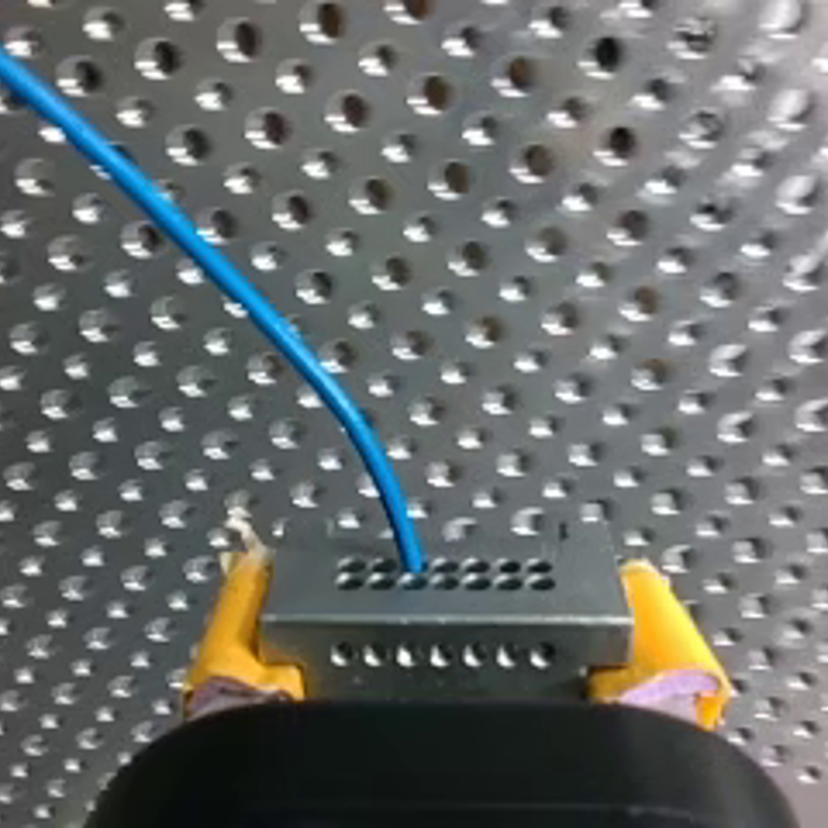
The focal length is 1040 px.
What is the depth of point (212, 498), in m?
0.30
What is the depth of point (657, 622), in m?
0.13
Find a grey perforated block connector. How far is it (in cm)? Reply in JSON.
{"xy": [491, 629], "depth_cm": 12.3}
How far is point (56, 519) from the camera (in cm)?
30.6
